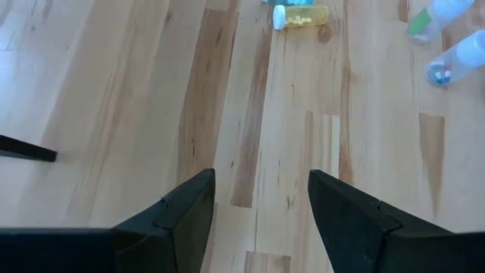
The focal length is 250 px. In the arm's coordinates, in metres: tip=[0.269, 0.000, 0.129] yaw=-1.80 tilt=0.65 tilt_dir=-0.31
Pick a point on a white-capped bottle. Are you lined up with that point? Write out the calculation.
White-capped bottle: at (458, 61)
Spot straight below the gripper: (247, 199)
Offset right in the image ≈ 0.225 m
Offset up in the image ≈ 0.139 m
Image right, in the arm's axes = (cos(yaw), sin(yaw)) = (cos(-1.80), sin(-1.80)) = (-0.227, -0.974)
Image up, in the arm's axes = (-sin(yaw), cos(yaw)) = (0.974, -0.227)
Move = offset right · image right + offset up · image up = 0.225 · (-0.227, -0.974) + 0.139 · (0.974, -0.227) = (0.084, -0.251) m
Target = tip + move = (0.269, 0.000) + (0.084, -0.251) = (0.353, -0.251) m
Distance to move = √(0.084² + (-0.251)²) = 0.265 m
Lined up (within 0.02 m)? 0.265 ≥ 0.02, so no
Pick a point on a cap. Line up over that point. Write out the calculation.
Cap: at (470, 48)
Spot straight below the gripper: (247, 199)
Offset right in the image ≈ 0.223 m
Offset up in the image ≈ 0.143 m
Image right, in the arm's axes = (cos(yaw), sin(yaw)) = (cos(-1.80), sin(-1.80)) = (-0.227, -0.974)
Image up, in the arm's axes = (-sin(yaw), cos(yaw)) = (0.974, -0.227)
Move = offset right · image right + offset up · image up = 0.223 · (-0.227, -0.974) + 0.143 · (0.974, -0.227) = (0.089, -0.250) m
Target = tip + move = (0.269, 0.000) + (0.089, -0.250) = (0.358, -0.250) m
Distance to move = √(0.089² + (-0.250)²) = 0.265 m
Lined up before moving (within 0.02 m)? 0.265 ≥ 0.02, so no
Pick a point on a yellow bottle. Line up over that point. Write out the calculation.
Yellow bottle: at (292, 16)
Spot straight below the gripper: (247, 199)
Offset right in the image ≈ 0.056 m
Offset up in the image ≈ 0.216 m
Image right, in the arm's axes = (cos(yaw), sin(yaw)) = (cos(-1.80), sin(-1.80)) = (-0.227, -0.974)
Image up, in the arm's axes = (-sin(yaw), cos(yaw)) = (0.974, -0.227)
Move = offset right · image right + offset up · image up = 0.056 · (-0.227, -0.974) + 0.216 · (0.974, -0.227) = (0.198, -0.104) m
Target = tip + move = (0.269, 0.000) + (0.198, -0.104) = (0.467, -0.104) m
Distance to move = √(0.198² + (-0.104)²) = 0.224 m
Lined up before moving (within 0.02 m)? 0.224 ≥ 0.02, so no
